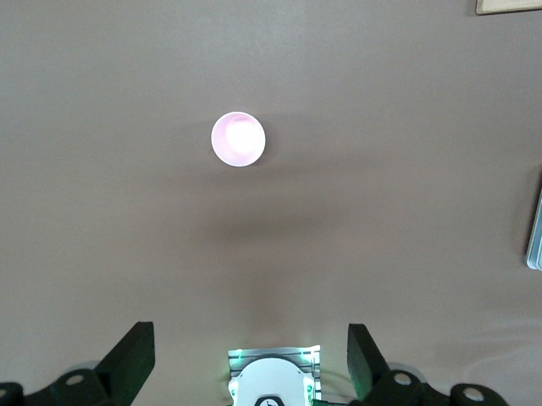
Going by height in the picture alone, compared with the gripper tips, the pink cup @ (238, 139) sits higher.
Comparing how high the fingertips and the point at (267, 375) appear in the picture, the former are higher.
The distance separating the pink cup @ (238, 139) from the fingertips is 40 centimetres.
